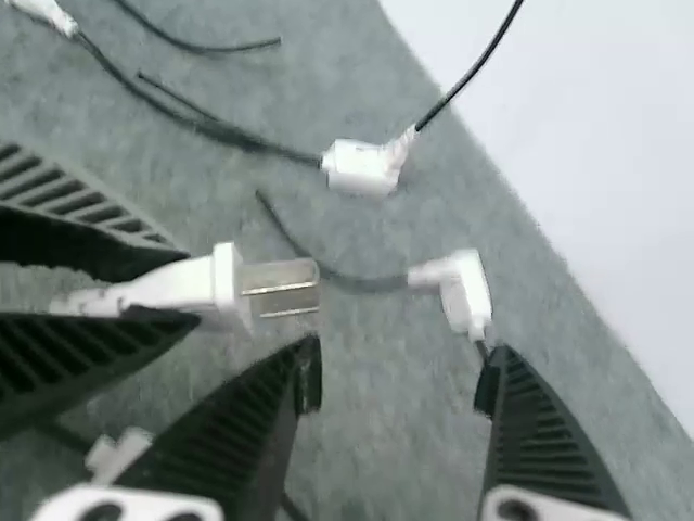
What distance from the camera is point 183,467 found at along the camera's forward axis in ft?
0.267

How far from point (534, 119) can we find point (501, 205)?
7.6cm

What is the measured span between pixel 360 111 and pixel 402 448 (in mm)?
253

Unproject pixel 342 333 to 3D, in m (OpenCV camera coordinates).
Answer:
(-0.010, 0.044, 0.301)

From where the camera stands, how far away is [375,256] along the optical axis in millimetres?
340

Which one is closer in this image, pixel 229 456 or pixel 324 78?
pixel 229 456

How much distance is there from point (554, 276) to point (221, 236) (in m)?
0.296

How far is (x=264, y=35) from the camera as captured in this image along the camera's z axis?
370 millimetres

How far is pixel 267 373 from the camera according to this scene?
0.105m

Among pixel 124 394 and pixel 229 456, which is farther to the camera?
pixel 124 394

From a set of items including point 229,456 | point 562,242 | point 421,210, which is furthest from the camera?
point 562,242

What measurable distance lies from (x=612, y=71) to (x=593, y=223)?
0.123 metres

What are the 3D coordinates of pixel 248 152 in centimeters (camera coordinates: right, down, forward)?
(-7.1, -7.1, 32.1)

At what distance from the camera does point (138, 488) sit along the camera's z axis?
7.7cm

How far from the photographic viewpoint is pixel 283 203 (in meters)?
0.319

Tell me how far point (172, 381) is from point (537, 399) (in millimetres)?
190

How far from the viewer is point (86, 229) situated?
0.294ft

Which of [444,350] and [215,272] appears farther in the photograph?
[444,350]

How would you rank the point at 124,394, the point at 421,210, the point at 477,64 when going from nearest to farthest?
the point at 124,394 → the point at 477,64 → the point at 421,210

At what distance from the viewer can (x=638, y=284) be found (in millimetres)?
418

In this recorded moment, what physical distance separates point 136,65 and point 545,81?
12.03 inches

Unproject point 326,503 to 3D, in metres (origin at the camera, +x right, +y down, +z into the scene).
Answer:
(-0.016, 0.126, 0.257)

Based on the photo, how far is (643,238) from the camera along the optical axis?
39.9 cm
